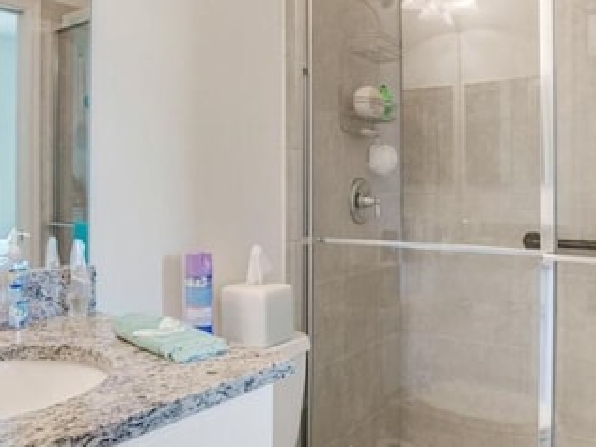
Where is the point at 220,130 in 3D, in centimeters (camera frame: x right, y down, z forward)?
(-21, -25, 170)

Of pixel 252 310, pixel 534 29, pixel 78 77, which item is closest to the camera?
pixel 78 77

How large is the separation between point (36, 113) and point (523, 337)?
5.56ft

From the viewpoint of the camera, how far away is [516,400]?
2.20 m

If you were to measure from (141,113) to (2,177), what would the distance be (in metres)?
0.38

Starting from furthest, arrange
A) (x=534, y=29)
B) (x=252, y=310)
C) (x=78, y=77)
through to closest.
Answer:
(x=534, y=29) > (x=252, y=310) > (x=78, y=77)

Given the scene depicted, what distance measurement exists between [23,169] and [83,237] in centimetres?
19

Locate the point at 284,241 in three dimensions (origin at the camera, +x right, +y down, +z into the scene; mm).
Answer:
(-45, 53, 1965)

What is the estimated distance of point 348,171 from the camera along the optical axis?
218 centimetres

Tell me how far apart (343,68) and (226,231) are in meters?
0.76

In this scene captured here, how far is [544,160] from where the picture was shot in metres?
1.81

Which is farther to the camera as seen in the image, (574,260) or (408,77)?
(408,77)

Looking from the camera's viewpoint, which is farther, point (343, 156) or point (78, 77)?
point (343, 156)

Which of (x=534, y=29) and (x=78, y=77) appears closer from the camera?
(x=78, y=77)

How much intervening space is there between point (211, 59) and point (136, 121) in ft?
1.07

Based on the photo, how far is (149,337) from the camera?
1.05 metres

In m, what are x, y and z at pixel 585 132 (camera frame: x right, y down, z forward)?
(0.86, -0.28, 2.03)

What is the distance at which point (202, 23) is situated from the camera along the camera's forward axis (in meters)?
1.63

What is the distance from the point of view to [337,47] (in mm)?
2121

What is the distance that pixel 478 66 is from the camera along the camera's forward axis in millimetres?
2167

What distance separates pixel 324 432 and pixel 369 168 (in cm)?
90

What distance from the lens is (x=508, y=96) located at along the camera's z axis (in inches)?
82.6

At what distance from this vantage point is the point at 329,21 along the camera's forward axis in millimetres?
2090
